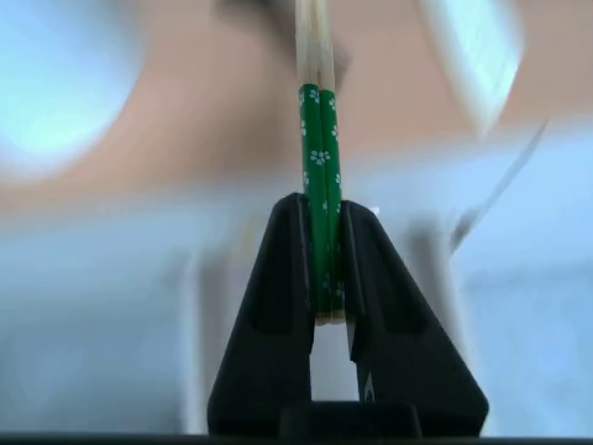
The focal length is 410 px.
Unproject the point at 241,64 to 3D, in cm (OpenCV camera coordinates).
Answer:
(-4.2, -12.1, 30.9)

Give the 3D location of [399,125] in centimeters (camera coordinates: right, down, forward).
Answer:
(6.9, -6.5, 26.8)

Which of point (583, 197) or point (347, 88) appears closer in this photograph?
point (347, 88)

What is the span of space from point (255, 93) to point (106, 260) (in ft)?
0.846

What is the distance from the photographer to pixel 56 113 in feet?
0.970

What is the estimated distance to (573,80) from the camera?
258 millimetres

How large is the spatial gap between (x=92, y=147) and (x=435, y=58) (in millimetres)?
261

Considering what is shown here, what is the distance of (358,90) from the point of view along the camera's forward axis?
282 millimetres

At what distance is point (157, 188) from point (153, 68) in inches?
4.30

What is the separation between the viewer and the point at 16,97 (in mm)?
273

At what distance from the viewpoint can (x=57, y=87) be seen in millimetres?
289

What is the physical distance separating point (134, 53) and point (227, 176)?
0.144 m

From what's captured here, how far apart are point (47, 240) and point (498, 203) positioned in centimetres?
41.5

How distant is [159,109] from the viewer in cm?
31.0

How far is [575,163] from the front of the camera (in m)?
0.321

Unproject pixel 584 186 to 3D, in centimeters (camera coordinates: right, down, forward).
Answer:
(26.1, -3.3, 36.4)

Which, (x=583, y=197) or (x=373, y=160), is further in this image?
(x=583, y=197)

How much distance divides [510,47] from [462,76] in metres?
0.040

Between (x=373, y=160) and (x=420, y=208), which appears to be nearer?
(x=373, y=160)

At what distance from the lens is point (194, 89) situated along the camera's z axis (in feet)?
1.014

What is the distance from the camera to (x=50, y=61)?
0.911ft
